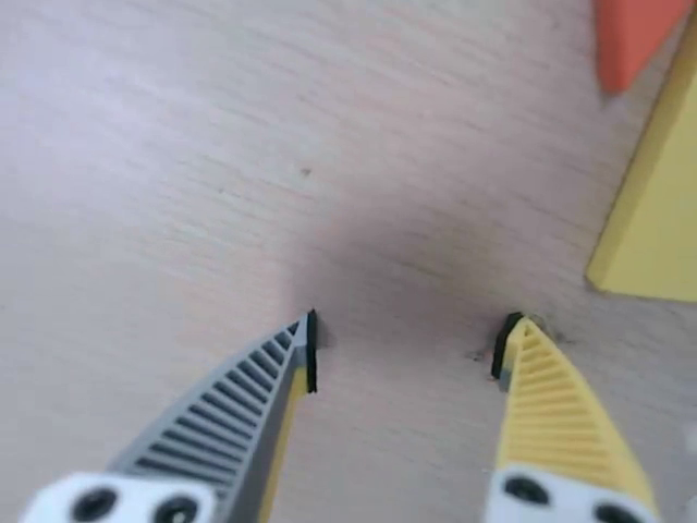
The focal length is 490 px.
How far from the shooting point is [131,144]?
91 mm

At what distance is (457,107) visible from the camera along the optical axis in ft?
0.29

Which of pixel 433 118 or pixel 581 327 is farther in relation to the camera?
pixel 581 327

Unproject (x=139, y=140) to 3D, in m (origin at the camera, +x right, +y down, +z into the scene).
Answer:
(-0.036, -0.021, 0.091)

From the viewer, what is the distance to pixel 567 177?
0.313 ft

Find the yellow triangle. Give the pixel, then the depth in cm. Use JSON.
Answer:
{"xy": [660, 217], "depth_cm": 9.4}

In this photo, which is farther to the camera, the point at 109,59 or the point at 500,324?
the point at 500,324

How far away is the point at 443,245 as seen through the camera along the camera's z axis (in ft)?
0.34

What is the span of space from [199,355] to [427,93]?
7.7cm

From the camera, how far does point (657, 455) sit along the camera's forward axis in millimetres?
137

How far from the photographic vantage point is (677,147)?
87mm

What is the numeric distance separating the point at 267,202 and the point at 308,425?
0.209 ft

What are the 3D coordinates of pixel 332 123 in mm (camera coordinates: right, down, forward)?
(-1, -24, 90)

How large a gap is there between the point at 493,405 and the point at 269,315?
62 mm

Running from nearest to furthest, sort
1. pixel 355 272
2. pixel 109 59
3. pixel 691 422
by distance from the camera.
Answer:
pixel 109 59
pixel 355 272
pixel 691 422

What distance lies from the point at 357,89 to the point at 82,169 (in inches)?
2.11

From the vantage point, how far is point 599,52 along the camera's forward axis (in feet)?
0.27

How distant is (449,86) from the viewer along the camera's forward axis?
8.7 centimetres
